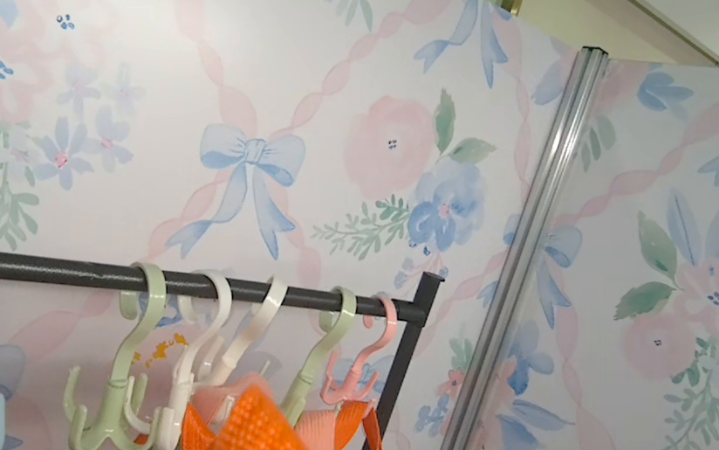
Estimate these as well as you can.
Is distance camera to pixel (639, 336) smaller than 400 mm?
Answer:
no
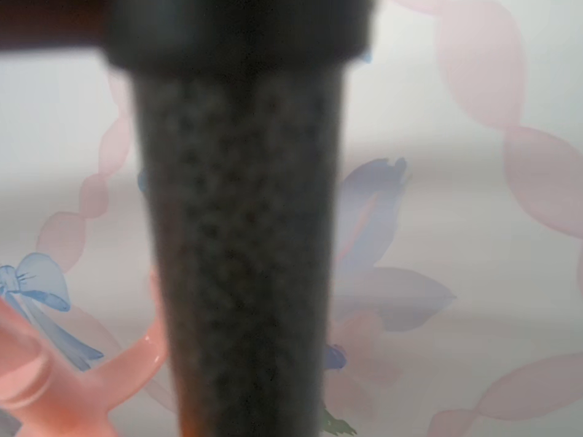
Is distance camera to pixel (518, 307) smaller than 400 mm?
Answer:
yes
